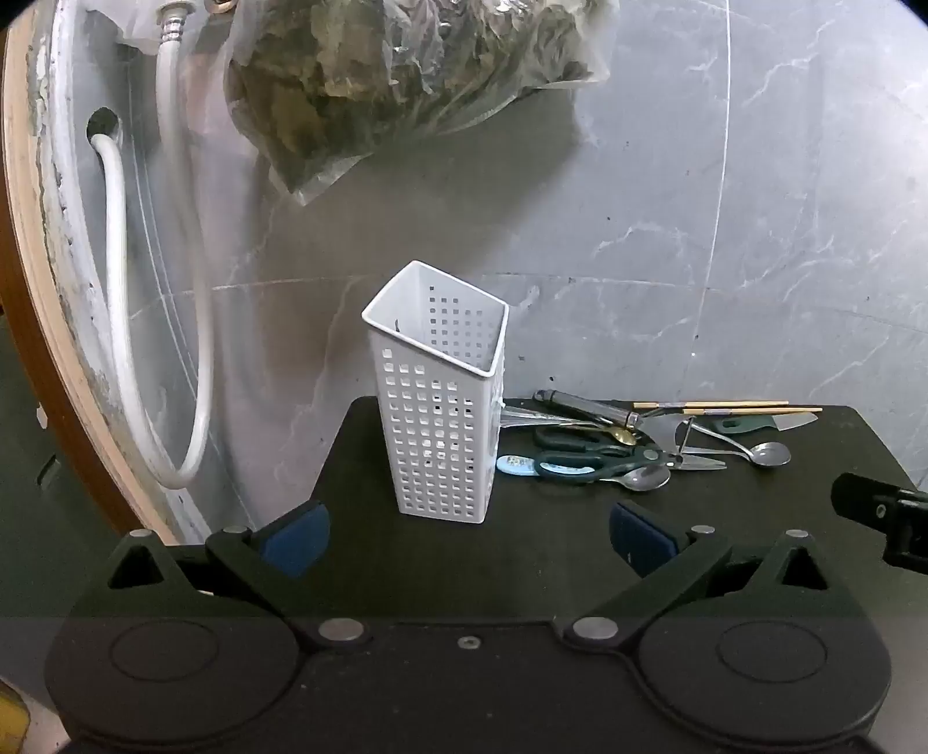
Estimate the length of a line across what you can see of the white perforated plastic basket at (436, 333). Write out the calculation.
Actual span ≈ 19.2 cm
Opposite edges: (421, 516), (438, 270)
Span in the image = √((438 - 421)² + (516 - 270)²) = 247 px
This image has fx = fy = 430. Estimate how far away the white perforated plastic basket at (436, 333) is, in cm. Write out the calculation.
Distance from the camera = focal length × actual span / span in the image = 430 × 19.2 / 247 = 33.4 cm
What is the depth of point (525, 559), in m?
0.296
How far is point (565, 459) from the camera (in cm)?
37.2
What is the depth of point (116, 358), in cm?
23.1
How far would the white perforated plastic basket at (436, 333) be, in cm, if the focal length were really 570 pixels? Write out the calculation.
Distance from the camera = focal length × actual span / span in the image = 570 × 19.2 / 247 = 44.3 cm
